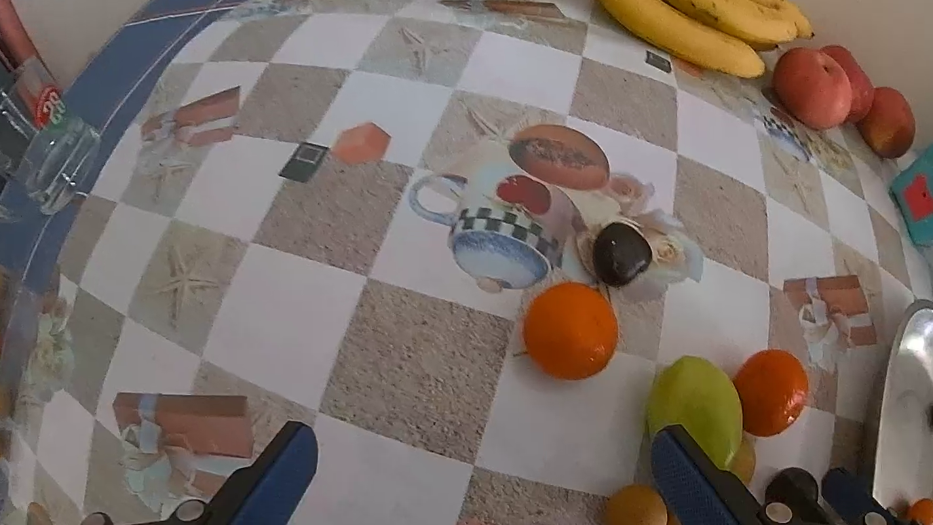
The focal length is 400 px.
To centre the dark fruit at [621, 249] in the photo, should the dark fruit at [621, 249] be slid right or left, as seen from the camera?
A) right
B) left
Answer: B
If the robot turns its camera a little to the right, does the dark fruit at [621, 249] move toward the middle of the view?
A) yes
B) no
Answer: A
